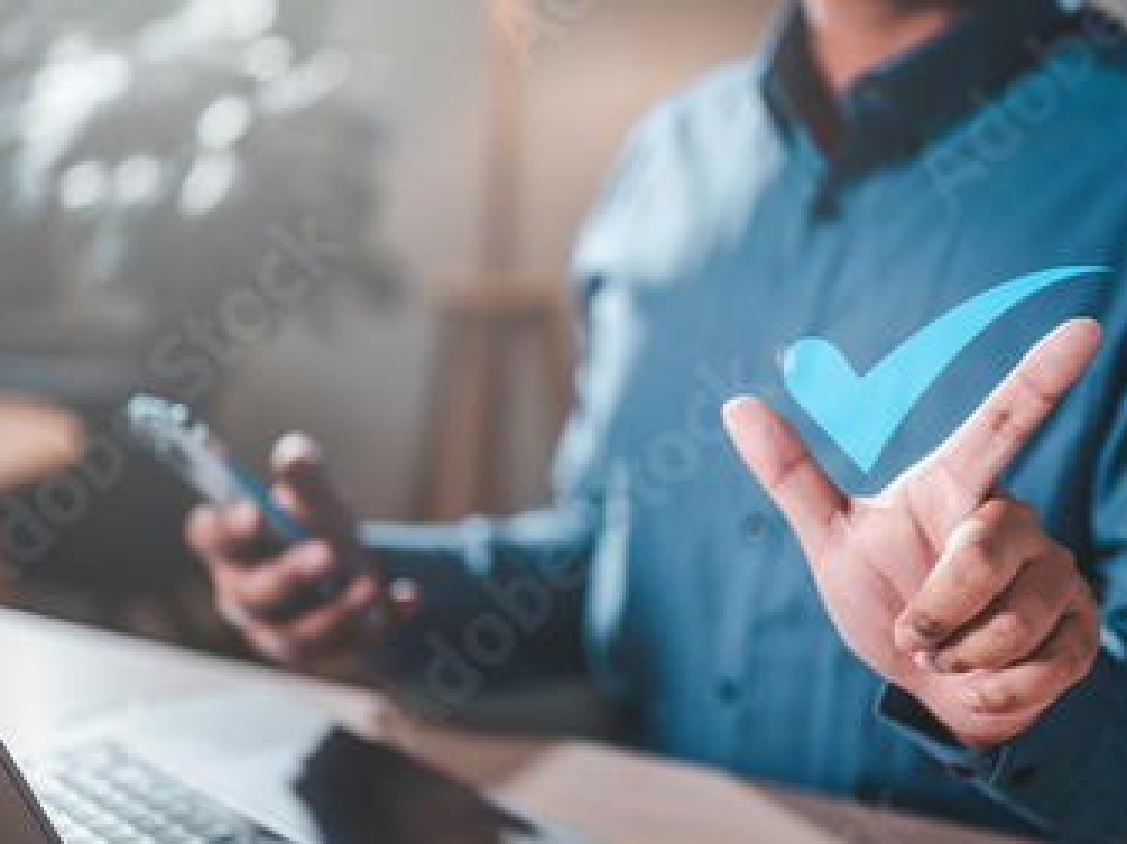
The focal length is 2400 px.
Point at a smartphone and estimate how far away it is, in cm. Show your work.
Pixel: (206, 465)
Edges: (129, 401), (301, 539)
Span in pixels = √((301 - 129)² + (539 - 401)²) = 221 px
Actual span ≈ 12.0 cm
Distance = focal length · actual span / span in pixels = 2400 · 12.0 / 221 = 130.3 cm
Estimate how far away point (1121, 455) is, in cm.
119.8
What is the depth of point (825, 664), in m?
1.380
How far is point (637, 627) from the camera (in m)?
1.523
